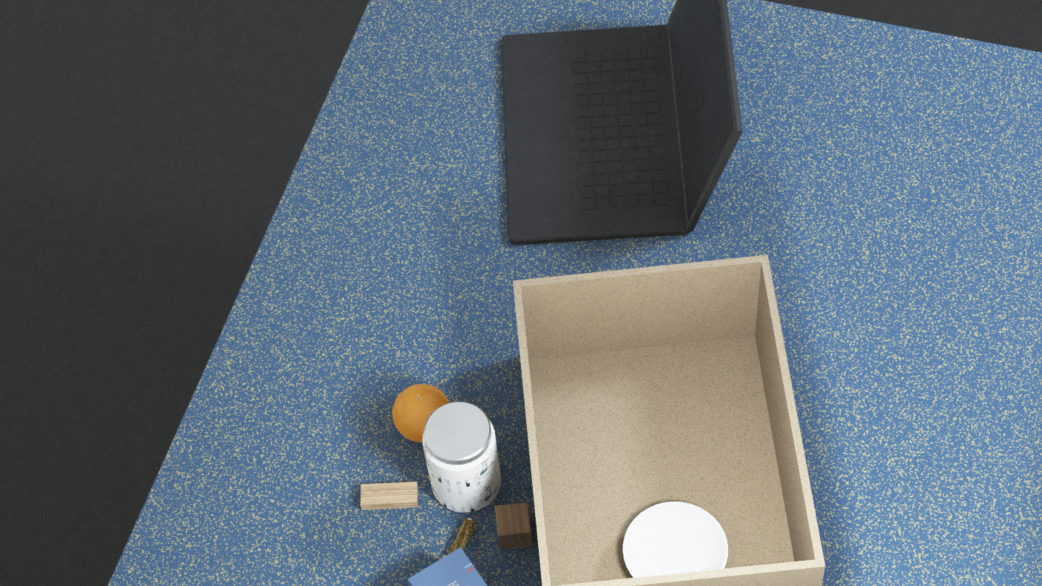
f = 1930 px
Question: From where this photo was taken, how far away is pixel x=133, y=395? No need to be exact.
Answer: 3.4m

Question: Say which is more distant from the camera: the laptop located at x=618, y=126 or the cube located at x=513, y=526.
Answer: the laptop

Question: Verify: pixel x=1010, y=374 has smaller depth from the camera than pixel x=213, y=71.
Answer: yes

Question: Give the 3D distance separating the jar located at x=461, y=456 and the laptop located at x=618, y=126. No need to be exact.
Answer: 0.6m

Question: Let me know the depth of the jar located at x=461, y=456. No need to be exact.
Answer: 2.2m

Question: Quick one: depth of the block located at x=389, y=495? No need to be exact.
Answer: 2.3m

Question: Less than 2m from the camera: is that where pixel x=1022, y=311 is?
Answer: no

